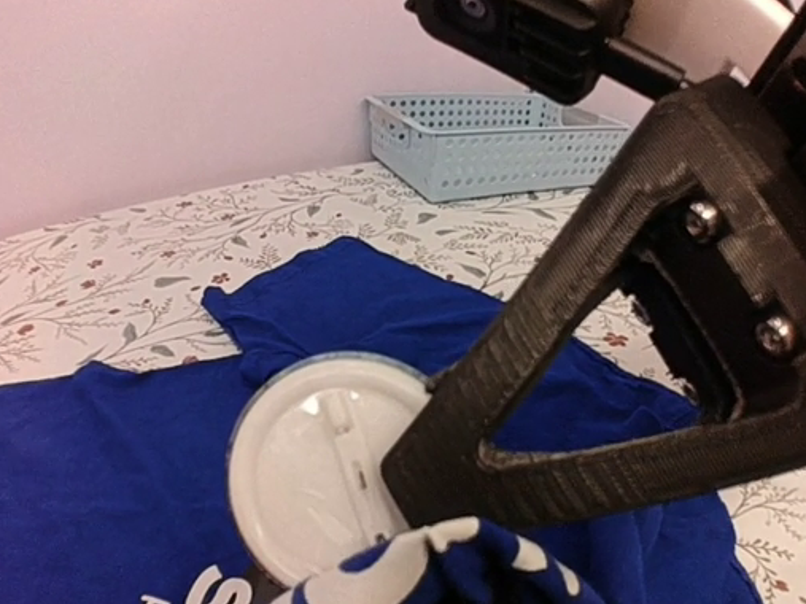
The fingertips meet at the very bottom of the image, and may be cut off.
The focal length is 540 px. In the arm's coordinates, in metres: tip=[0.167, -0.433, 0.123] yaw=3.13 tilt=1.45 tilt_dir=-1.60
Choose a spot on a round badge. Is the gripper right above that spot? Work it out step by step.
Round badge: at (313, 436)
Going straight down, the gripper lands at: (475, 587)
Gap right in the picture ~ -0.029 m
Gap up in the picture ~ 0.009 m
Picture right, in the arm's axes = (cos(yaw), sin(yaw)) = (cos(3.13), sin(3.13)) = (-1.000, 0.012)
Picture up, in the arm's axes = (-sin(yaw), cos(yaw)) = (-0.012, -1.000)
Move = gap right * picture right + gap up * picture up = -0.029 * (-1.000, 0.012) + 0.009 * (-0.012, -1.000) = (0.029, -0.009) m
Target = tip + move = (0.167, -0.433) + (0.029, -0.009) = (0.196, -0.442) m
Distance to move = sqrt(0.029**2 + (-0.009)**2) = 0.030 m
Lined up (within 0.02 m)? 0.030 >= 0.02, so no
